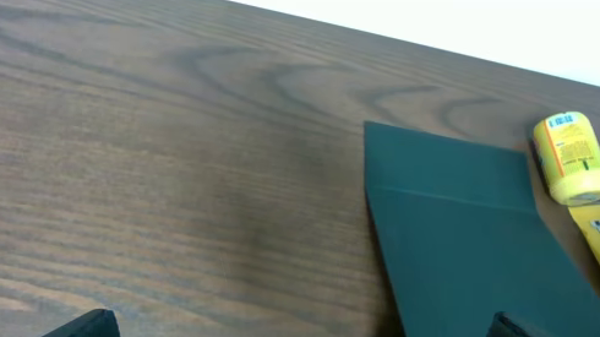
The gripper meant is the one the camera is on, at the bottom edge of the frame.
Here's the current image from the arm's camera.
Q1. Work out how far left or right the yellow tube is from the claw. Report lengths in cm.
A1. 29cm right.

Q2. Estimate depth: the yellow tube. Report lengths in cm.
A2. 42cm.

